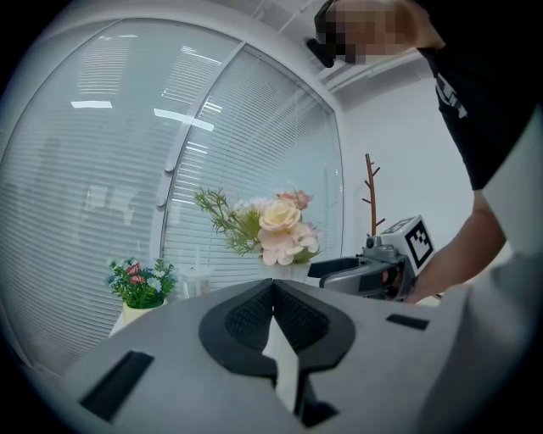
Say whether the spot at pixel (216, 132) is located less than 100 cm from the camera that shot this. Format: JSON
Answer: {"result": true}
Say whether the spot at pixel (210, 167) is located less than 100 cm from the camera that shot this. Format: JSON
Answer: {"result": true}
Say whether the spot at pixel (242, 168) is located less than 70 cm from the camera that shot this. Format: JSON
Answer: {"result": true}
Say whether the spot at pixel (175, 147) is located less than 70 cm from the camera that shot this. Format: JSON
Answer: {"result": true}
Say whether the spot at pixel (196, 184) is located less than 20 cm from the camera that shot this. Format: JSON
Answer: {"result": false}
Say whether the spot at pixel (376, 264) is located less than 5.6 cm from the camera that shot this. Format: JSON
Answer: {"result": false}
